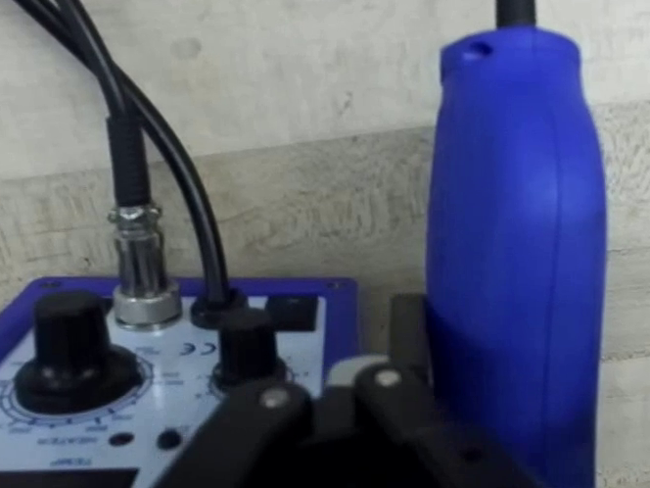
Need depth of the point at x=167, y=8 from the camera. I need it in m. Just the number.
0.212
Need depth of the soldering gun at x=517, y=193 from the camera. I need it in m. Just the number.
0.136
Need depth of the point at x=322, y=165 from the camera. I need it in m. Just the number.
0.227
Need depth of the point at x=478, y=366 from the camera. I need it in m. Just the number.
0.146
Need depth of the point at x=285, y=198 from the camera. I need it in m. Just the number.
0.231
